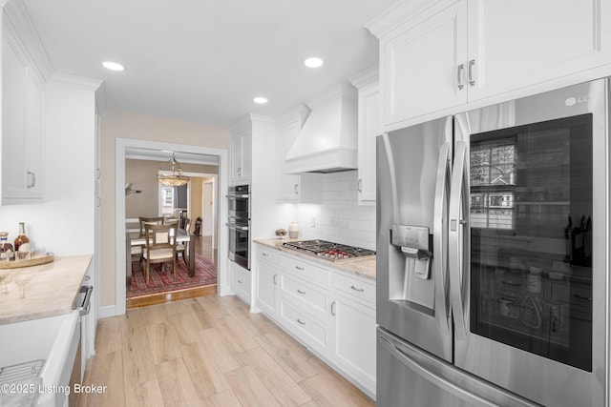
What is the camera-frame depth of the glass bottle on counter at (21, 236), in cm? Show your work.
Edge pixels: (19, 222), (19, 251)
Real size across the view ≈ 21.6 cm
Size in pixels = 251 − 222 = 29 px
Focal length ≈ 300 px
Depth = focal length × real size ÷ size in pixels = 300 × 21.6 ÷ 29 = 223.4 cm
